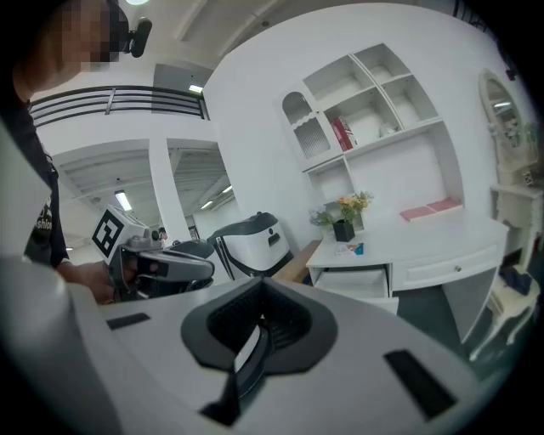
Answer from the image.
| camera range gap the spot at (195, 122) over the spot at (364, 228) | 82 cm |
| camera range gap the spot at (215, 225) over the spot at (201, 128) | 426 cm |
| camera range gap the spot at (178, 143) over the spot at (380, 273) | 92 cm |
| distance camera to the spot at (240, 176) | 163 cm |
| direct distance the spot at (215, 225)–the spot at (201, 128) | 484 cm |
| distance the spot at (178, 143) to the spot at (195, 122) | 46 cm |
